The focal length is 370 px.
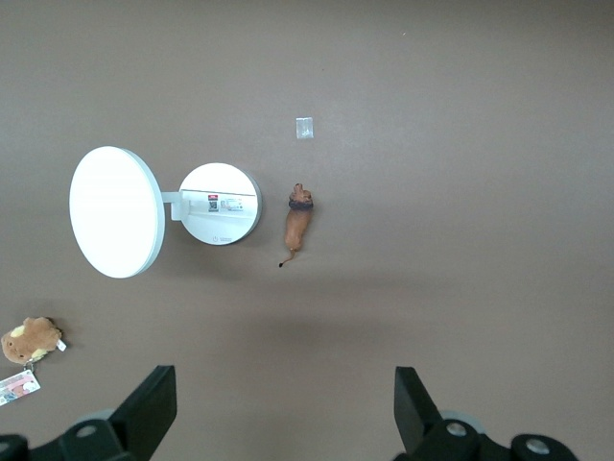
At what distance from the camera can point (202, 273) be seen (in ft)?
1.887

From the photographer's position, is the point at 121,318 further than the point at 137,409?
Yes

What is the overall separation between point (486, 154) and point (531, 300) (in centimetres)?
23.0

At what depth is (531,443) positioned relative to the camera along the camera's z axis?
0.097m

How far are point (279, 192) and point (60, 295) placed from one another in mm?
389

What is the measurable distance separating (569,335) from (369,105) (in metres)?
0.459

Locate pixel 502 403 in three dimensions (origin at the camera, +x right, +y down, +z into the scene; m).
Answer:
(0.299, 0.263, 0.574)

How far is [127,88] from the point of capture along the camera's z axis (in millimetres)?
551

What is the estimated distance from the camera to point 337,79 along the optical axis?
0.535 metres

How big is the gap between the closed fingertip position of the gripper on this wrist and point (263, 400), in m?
0.478

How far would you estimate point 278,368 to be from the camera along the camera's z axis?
58.5 cm

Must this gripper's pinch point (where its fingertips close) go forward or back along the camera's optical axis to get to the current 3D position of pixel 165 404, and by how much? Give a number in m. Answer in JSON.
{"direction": "back", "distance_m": 0.024}

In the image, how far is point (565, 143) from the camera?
0.530 m

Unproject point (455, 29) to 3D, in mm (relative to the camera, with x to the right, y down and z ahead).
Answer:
(205, -290, 521)

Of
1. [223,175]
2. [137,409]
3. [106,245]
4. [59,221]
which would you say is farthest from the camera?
[59,221]

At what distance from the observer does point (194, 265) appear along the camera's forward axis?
1.885 ft

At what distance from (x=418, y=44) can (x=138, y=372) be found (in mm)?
659

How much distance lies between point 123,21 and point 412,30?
0.420 metres

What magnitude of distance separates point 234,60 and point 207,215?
230mm

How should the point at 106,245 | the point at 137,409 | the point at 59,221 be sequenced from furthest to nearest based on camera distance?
the point at 59,221
the point at 106,245
the point at 137,409

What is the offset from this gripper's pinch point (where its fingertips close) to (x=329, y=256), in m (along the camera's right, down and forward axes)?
(0.040, -0.029, 0.399)

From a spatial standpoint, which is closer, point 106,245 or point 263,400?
point 106,245

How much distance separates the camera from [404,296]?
564 millimetres

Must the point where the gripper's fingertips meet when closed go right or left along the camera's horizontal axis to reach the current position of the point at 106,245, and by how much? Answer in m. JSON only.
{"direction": "left", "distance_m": 0.173}

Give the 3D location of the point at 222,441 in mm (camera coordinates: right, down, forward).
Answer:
(-144, 337, 603)

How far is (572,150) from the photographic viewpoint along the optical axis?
0.531 meters

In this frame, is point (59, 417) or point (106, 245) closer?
point (106, 245)
